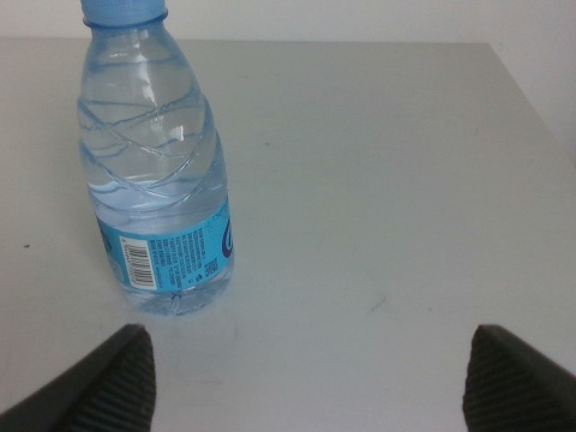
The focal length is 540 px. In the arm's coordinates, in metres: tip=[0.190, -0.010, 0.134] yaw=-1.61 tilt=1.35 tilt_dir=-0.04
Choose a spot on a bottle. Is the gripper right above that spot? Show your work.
Bottle: at (149, 143)
Going straight down, the gripper lands: below the picture
Offset right in the picture: about -0.061 m
Offset up in the picture: about 0.123 m
Picture right, in the arm's axes = (cos(yaw), sin(yaw)) = (cos(-1.61), sin(-1.61)) = (-0.039, -0.999)
Picture up, in the arm's axes = (-sin(yaw), cos(yaw)) = (0.999, -0.039)
Move = offset right * picture right + offset up * picture up = -0.061 * (-0.039, -0.999) + 0.123 * (0.999, -0.039) = (0.125, 0.056) m
Goal = tip + move = (0.190, -0.010) + (0.125, 0.056) = (0.315, 0.046) m
Length of the move = sqrt(0.125^2 + 0.056^2) = 0.137 m
Lined up (within 0.02 m)? 0.137 >= 0.02, so no
